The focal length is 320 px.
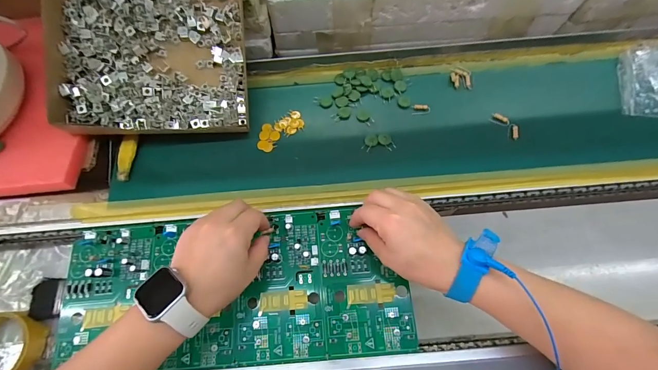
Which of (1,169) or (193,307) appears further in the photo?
(1,169)

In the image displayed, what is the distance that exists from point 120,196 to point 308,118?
0.25 m

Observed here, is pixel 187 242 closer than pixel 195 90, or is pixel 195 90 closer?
pixel 187 242

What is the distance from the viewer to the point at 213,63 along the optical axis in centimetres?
40.5

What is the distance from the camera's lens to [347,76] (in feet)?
1.44

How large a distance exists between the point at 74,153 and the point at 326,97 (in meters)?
0.32

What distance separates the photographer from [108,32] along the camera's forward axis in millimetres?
385

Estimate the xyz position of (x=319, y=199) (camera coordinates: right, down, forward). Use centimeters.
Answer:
(-1.1, 1.8, 38.1)

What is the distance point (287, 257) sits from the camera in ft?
1.20

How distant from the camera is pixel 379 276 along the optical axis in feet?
1.18

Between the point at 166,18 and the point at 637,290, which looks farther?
the point at 637,290

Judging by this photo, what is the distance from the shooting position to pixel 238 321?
1.124 feet

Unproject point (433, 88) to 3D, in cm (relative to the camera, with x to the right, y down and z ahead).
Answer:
(14.0, -12.9, 43.6)

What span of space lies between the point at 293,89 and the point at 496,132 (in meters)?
0.27

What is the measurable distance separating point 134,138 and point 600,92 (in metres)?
0.61

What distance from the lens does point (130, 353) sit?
24.4 centimetres

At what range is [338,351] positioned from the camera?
33.4 centimetres

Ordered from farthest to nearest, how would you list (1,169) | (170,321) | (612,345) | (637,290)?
(637,290) → (1,169) → (612,345) → (170,321)

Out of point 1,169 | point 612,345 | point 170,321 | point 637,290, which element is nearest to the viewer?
point 170,321

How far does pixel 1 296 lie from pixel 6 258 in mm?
52

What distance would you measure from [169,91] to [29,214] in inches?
8.71

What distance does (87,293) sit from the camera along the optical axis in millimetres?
347

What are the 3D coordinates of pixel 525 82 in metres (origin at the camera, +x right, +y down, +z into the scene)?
(0.265, -0.138, 0.442)
